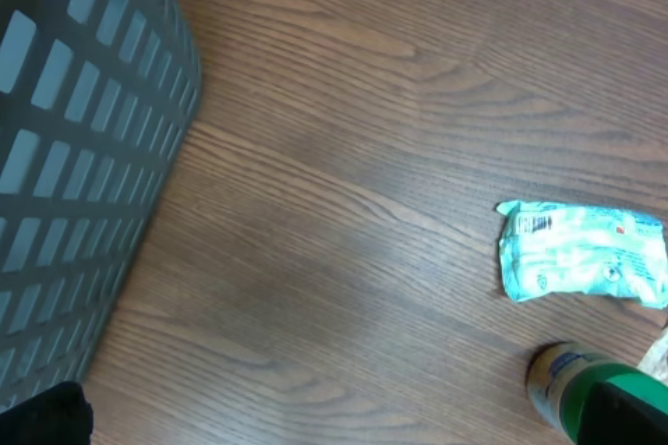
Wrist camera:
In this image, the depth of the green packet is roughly 33.8 centimetres.
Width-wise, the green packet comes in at 6.6 centimetres.
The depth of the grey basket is 17.6 centimetres.
